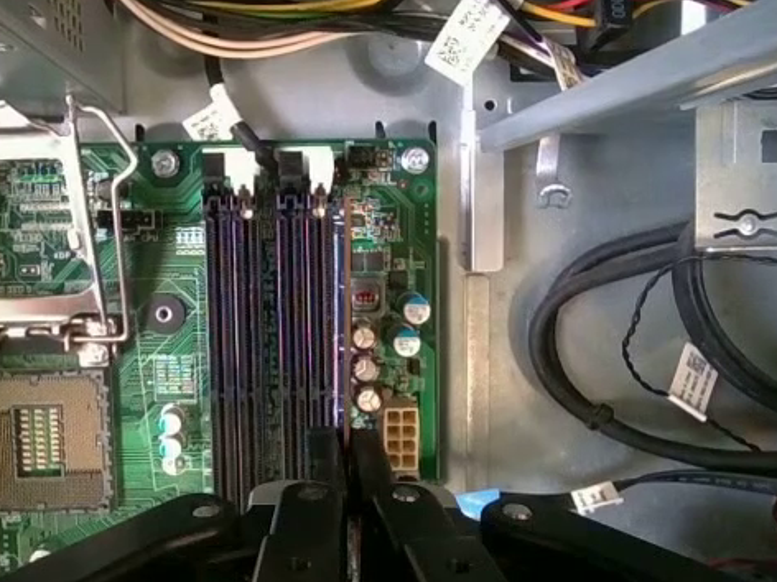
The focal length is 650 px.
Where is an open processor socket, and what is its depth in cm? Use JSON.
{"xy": [28, 441], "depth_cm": 19.0}
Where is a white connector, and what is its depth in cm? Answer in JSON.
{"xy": [400, 438], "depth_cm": 18.5}
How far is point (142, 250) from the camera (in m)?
0.19
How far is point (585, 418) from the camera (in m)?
0.20
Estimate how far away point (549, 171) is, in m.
0.18
